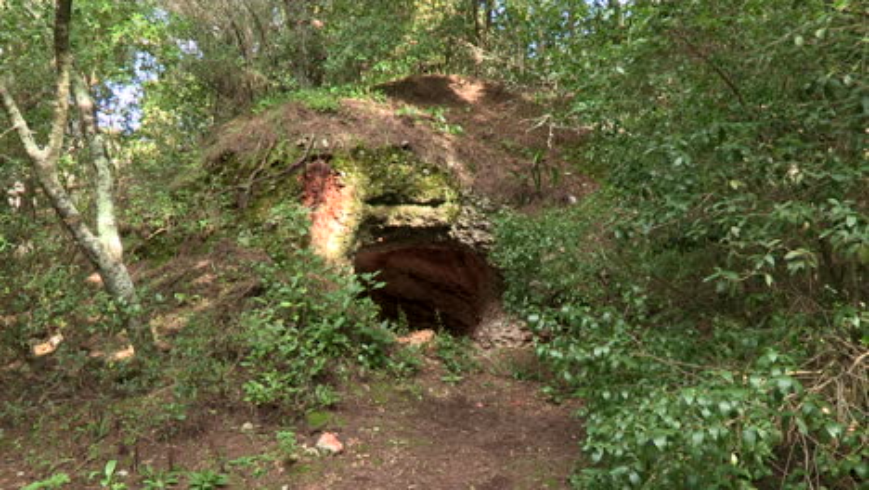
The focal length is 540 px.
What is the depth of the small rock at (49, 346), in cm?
664.1
